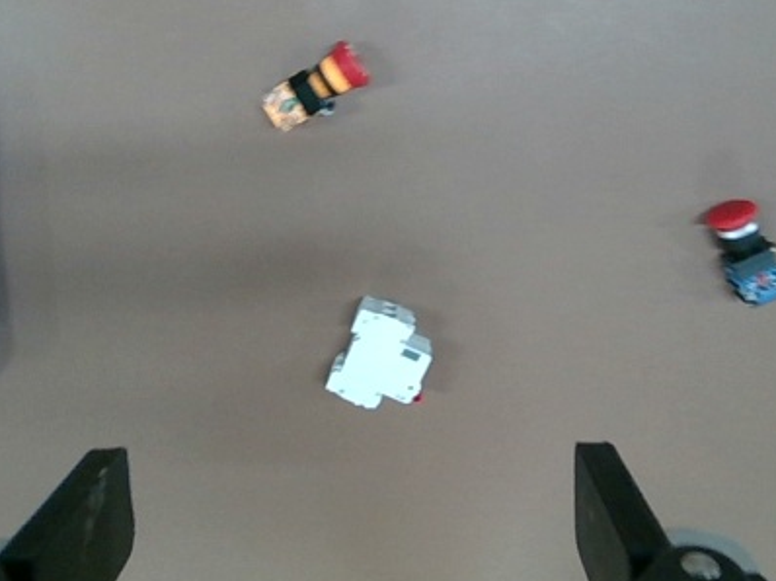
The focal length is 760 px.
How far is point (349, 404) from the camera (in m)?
0.632
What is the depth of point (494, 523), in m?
0.649
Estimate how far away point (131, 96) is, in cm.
59.0
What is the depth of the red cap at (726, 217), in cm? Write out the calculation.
True span ≈ 3.5 cm
Opposite edges: (711, 225), (754, 203)
Span in the image = √((754 - 711)² + (225 - 203)²) = 48 px
Distance = focal length × true span / span in the image = 760 × 3.5 / 48 = 55.4 cm
